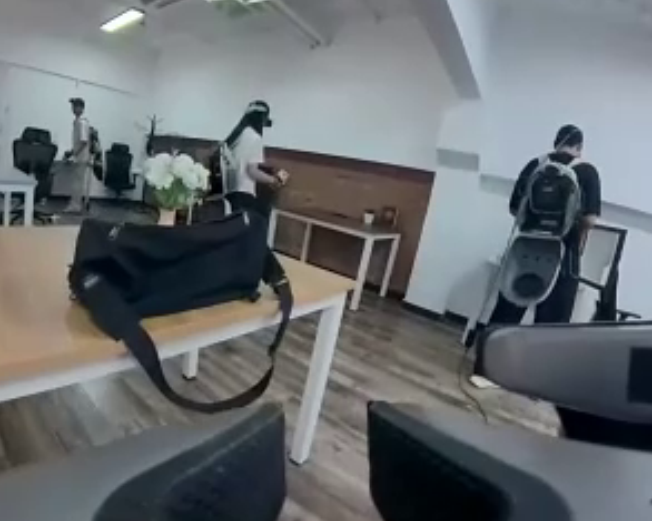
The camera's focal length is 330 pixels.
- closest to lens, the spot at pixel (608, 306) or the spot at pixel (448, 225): The spot at pixel (608, 306)
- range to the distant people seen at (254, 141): 2.54 metres
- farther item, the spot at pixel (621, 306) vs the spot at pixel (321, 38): The spot at pixel (321, 38)
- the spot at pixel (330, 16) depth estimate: 3.43 metres
